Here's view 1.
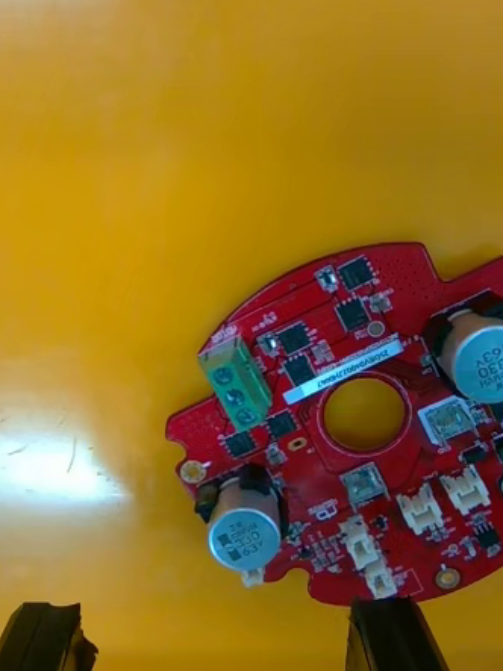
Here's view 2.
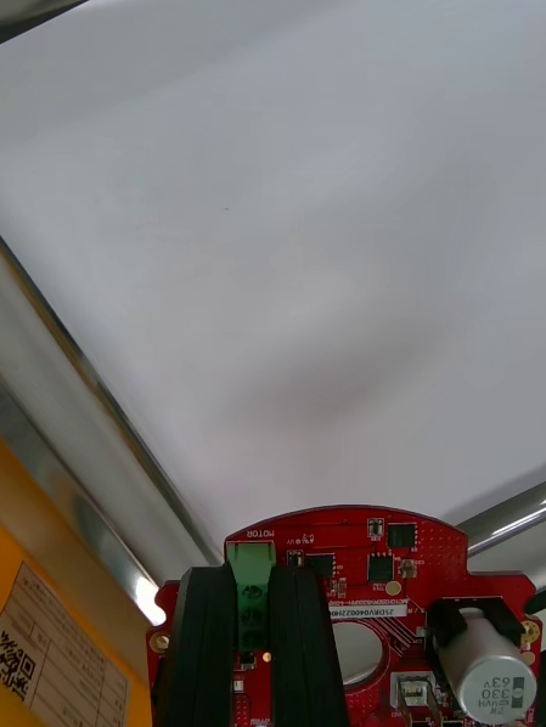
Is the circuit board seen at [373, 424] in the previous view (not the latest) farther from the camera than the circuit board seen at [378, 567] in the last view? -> yes
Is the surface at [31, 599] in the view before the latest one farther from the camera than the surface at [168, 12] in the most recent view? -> yes
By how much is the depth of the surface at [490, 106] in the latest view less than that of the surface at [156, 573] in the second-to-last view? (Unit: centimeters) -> 2.5
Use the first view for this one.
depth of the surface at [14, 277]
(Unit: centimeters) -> 12.5
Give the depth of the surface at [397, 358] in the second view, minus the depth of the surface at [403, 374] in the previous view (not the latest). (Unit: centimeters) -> 2.9
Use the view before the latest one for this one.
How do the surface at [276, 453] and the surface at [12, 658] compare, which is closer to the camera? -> surface at [12, 658]
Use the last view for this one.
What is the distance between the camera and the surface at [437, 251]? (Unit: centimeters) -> 15.3
